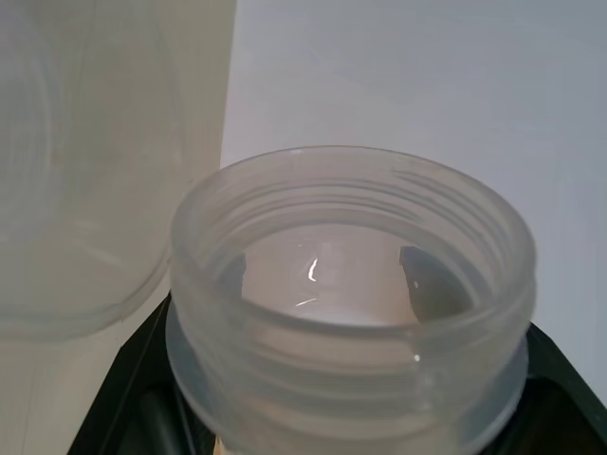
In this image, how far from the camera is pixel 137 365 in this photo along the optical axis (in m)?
0.063
